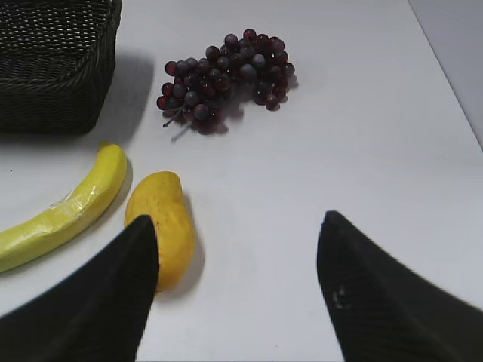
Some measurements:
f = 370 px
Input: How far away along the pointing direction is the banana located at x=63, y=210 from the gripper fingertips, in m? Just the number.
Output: 0.194
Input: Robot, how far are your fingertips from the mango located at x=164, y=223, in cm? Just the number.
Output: 19.9
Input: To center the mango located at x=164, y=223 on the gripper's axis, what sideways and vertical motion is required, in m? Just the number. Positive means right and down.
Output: [-0.060, 0.097]
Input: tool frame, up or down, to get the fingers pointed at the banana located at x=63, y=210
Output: down
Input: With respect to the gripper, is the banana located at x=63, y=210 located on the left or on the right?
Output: left
